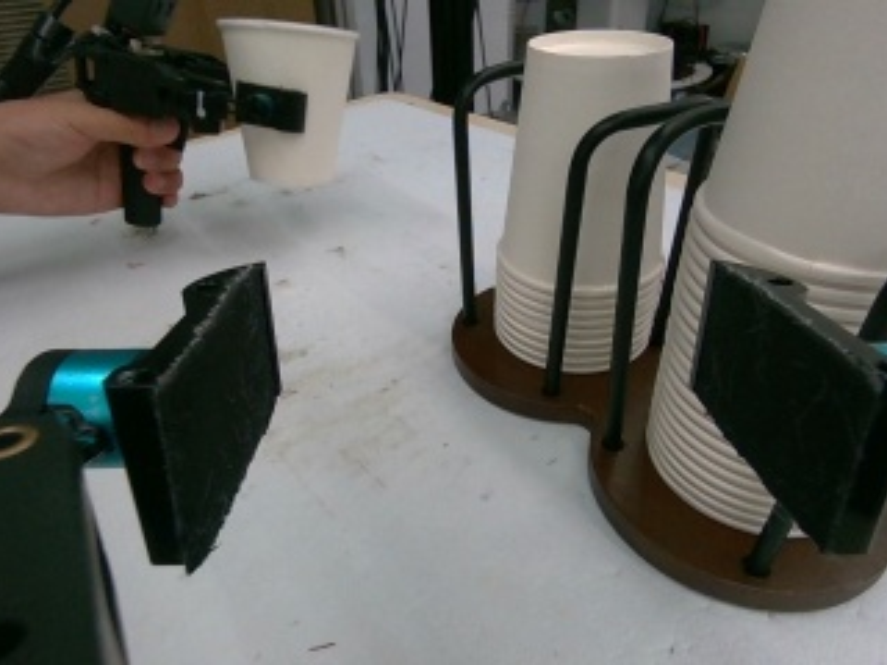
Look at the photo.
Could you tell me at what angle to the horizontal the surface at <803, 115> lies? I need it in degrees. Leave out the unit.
83
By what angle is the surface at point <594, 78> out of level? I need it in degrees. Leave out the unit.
83
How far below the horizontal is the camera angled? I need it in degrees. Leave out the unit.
35
